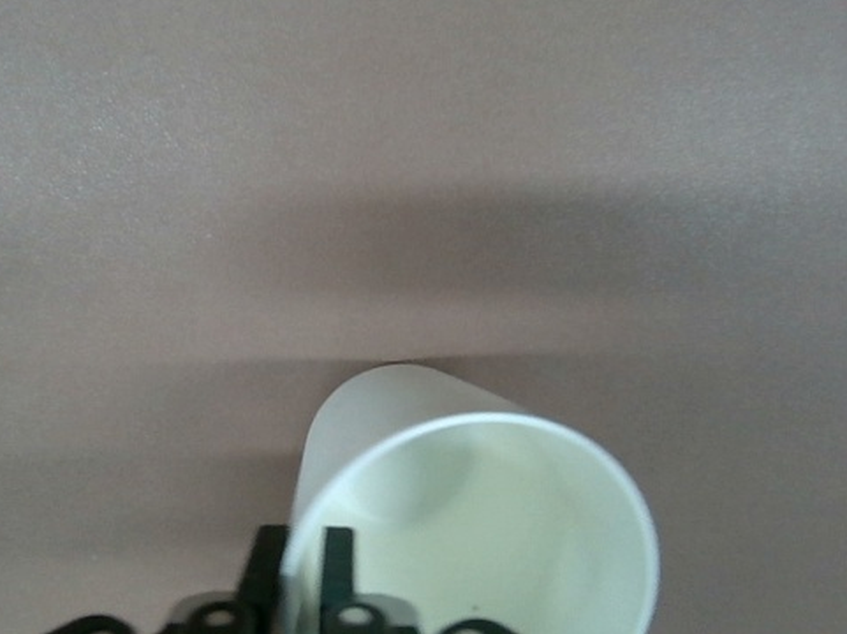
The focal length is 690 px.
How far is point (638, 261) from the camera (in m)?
0.208
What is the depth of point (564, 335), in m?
0.212
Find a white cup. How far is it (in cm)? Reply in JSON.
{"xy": [488, 511], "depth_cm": 20.4}
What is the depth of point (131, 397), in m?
0.212
